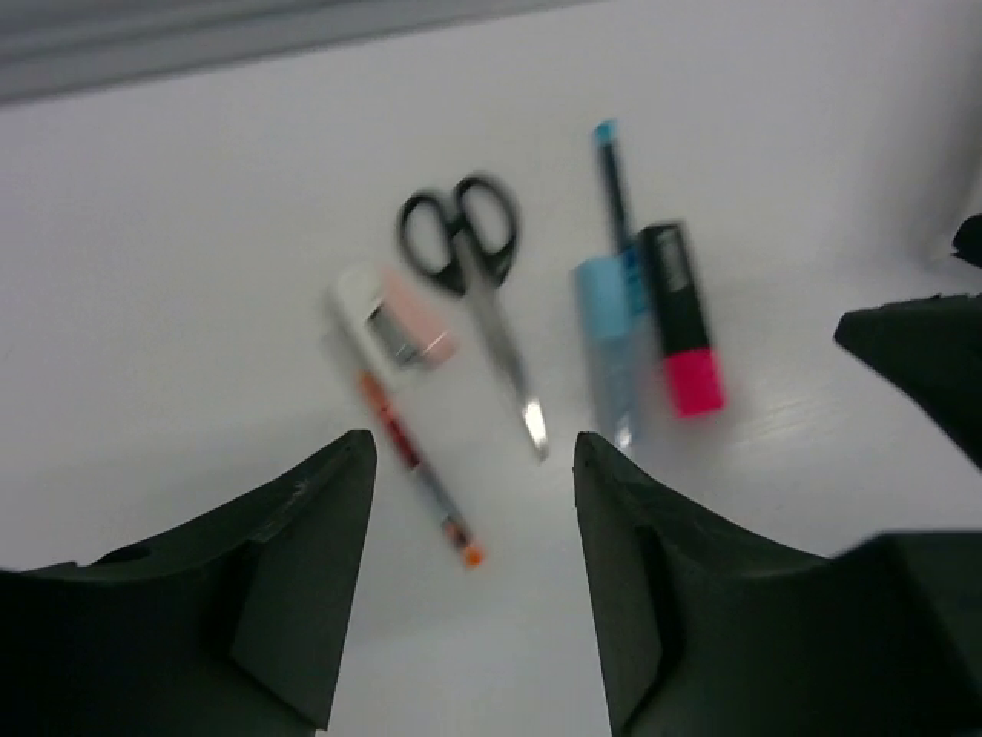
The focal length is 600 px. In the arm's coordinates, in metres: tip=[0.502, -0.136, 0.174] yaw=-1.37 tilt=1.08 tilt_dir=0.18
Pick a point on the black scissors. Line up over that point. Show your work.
Black scissors: at (476, 269)
Spot straight below the gripper: (474, 468)
Gap right in the picture ≈ 0.001 m
Gap up in the picture ≈ 0.105 m
Picture right, in the arm's axes = (cos(yaw), sin(yaw)) = (cos(-1.37), sin(-1.37)) = (0.199, -0.980)
Picture up, in the arm's axes = (-sin(yaw), cos(yaw)) = (0.980, 0.199)
Move = gap right * picture right + gap up * picture up = 0.001 * (0.199, -0.980) + 0.105 * (0.980, 0.199) = (0.103, 0.020) m
Goal = tip + move = (0.502, -0.136) + (0.103, 0.020) = (0.605, -0.116) m
Length of the move = sqrt(0.103^2 + 0.020^2) = 0.105 m
Lined up to begin with (within 0.02 m)? 0.105 >= 0.02, so no
